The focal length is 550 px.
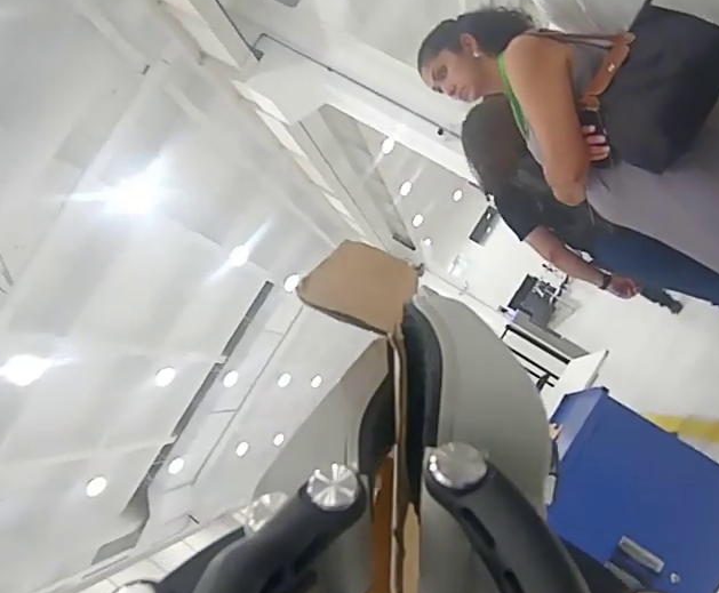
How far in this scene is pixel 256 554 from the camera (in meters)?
0.075

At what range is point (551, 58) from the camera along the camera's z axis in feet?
3.753

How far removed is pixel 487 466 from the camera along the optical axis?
0.268ft

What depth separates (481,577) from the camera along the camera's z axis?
76 millimetres

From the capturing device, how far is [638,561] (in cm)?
114.0

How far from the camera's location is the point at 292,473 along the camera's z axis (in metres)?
0.094

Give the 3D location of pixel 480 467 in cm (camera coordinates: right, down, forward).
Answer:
(2.0, 2.6, 8.1)

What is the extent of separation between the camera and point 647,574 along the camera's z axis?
112.8 centimetres

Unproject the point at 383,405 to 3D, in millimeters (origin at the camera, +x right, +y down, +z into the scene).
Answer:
(7, 20, 104)

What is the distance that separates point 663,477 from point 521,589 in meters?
1.376

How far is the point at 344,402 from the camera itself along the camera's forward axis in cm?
10.4

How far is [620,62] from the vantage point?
1109 mm

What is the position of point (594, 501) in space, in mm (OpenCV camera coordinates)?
(558, 463, 1196)

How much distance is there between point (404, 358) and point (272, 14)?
4543mm
